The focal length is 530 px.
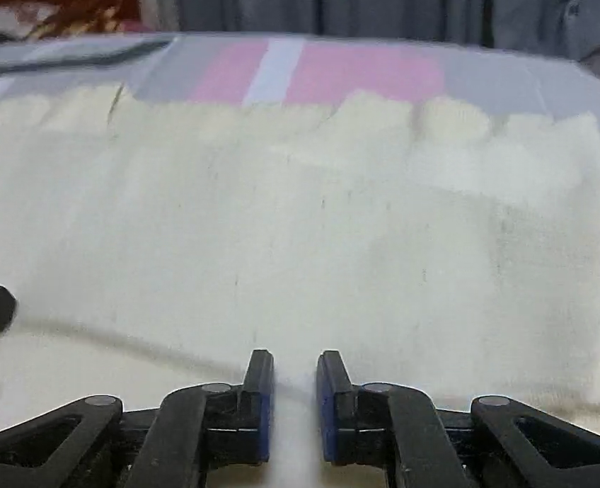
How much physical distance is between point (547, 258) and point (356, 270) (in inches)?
2.90

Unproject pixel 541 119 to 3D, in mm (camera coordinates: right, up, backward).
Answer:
(124, 63, -242)

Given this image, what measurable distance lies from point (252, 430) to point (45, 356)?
111 millimetres

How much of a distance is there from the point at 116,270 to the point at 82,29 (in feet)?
3.586

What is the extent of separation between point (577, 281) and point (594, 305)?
0.040 feet

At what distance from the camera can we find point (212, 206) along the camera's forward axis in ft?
0.713

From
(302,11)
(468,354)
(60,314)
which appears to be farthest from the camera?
(302,11)

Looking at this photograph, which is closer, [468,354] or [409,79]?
[468,354]

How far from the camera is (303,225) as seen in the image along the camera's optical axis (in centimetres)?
20.5

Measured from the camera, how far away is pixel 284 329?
170 mm

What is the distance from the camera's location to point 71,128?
0.896 feet

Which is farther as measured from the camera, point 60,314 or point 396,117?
point 396,117

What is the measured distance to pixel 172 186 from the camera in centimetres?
22.9

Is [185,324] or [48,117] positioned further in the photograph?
[48,117]

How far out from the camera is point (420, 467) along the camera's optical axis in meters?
0.069

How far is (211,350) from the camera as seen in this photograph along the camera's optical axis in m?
0.166

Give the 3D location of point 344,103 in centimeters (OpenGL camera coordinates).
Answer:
(2.3, 7.2, -26.0)

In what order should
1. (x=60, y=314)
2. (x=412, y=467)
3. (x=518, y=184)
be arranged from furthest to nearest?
(x=518, y=184) > (x=60, y=314) > (x=412, y=467)

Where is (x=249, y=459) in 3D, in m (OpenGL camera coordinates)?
(-0.010, -0.041, -0.094)

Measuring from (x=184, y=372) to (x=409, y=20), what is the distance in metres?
1.104

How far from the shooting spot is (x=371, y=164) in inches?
8.98

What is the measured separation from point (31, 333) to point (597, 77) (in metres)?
0.345

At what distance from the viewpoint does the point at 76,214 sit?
22.1 cm
